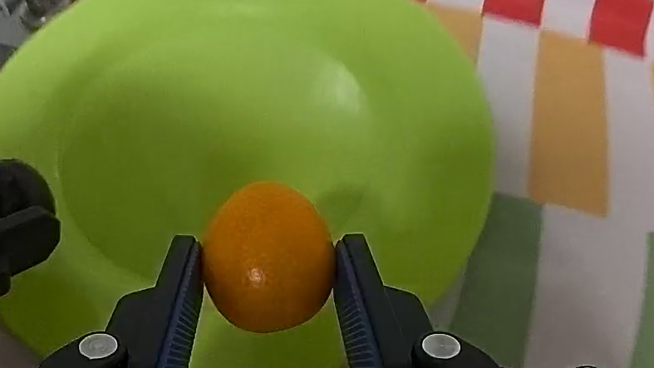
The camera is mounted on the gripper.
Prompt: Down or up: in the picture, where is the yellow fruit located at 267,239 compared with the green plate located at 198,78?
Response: down

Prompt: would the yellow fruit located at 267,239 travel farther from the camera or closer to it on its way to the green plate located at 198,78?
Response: farther

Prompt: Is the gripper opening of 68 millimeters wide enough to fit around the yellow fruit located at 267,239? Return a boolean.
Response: true

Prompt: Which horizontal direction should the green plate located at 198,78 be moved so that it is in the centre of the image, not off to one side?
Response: right

